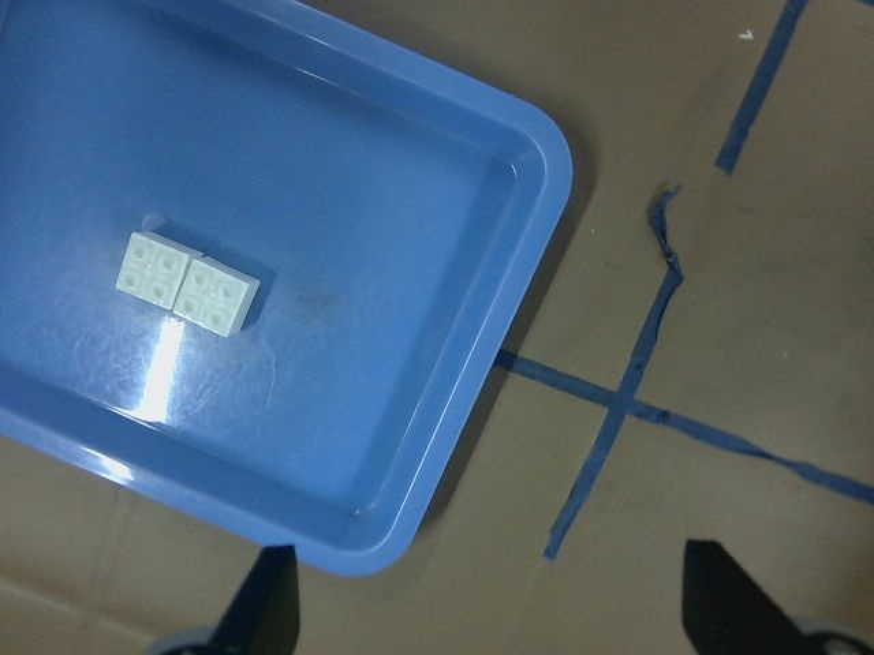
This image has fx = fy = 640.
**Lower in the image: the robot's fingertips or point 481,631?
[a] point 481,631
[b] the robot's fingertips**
[a] point 481,631

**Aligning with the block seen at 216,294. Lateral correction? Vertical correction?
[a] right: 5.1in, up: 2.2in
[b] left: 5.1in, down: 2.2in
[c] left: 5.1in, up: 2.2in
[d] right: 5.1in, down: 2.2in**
[c] left: 5.1in, up: 2.2in

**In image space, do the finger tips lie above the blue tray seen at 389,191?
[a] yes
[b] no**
[b] no

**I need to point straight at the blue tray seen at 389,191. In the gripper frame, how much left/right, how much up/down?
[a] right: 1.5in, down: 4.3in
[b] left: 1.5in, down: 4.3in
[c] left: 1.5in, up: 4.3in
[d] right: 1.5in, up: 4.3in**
[c] left: 1.5in, up: 4.3in

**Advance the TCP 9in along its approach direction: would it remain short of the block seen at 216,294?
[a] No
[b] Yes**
[a] No

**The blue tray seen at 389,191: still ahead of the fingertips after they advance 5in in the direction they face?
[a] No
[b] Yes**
[b] Yes

